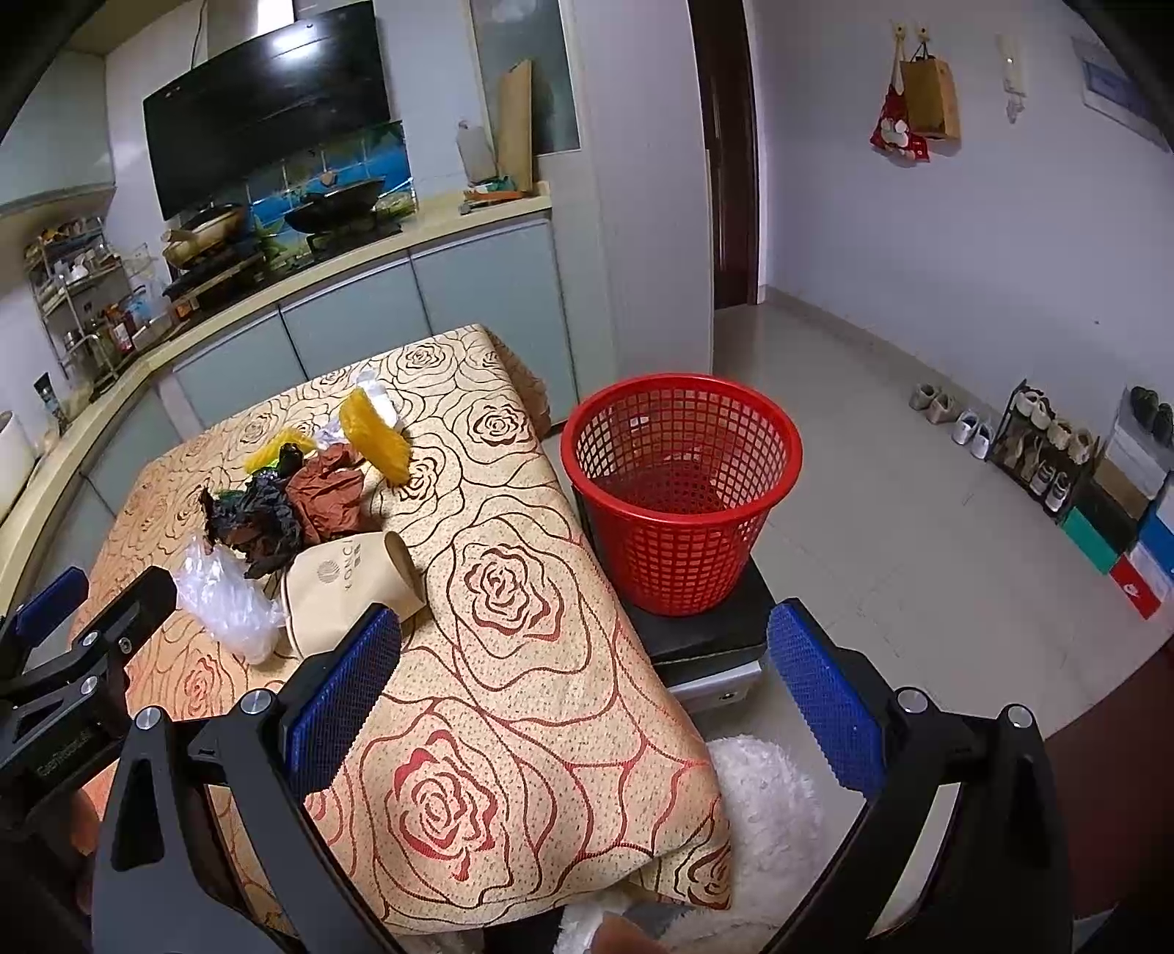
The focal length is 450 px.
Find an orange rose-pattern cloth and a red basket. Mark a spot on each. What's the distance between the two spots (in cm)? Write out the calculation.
Orange rose-pattern cloth: pixel (523, 766), depth ≈ 19.1 cm
Red basket: pixel (679, 465), depth ≈ 50.6 cm
Gap in the image plane ≈ 21.2 cm
Depth gap = 50.6 - 19.1 = 31.5 cm
Straight-line distance = sqrt(gap in the image plane^2 + depth gap^2) = sqrt(21.2^2 + 31.5^2) = 38.0 cm
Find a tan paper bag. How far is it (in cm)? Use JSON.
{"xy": [332, 581], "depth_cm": 24.4}
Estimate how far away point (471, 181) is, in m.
1.306
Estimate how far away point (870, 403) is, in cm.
148.3
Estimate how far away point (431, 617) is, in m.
0.264
